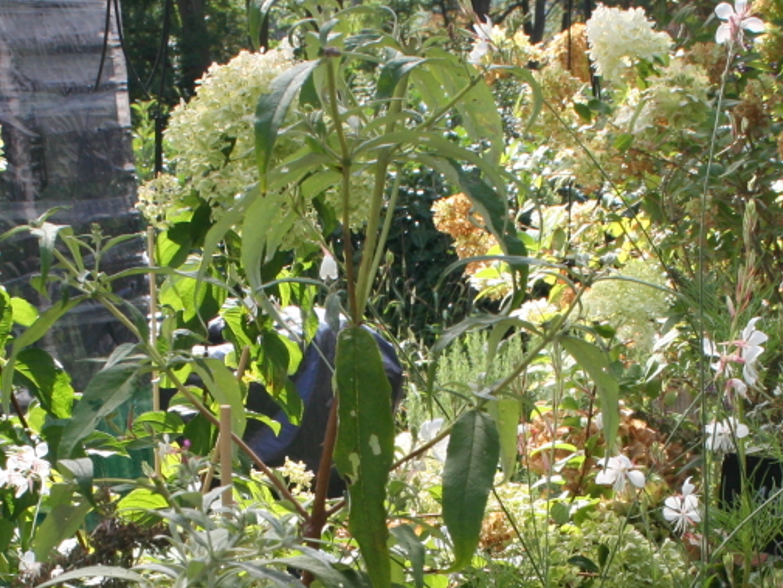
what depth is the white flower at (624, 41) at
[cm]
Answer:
268 cm
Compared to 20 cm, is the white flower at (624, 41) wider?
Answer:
No
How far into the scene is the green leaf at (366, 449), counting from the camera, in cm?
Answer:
137 cm
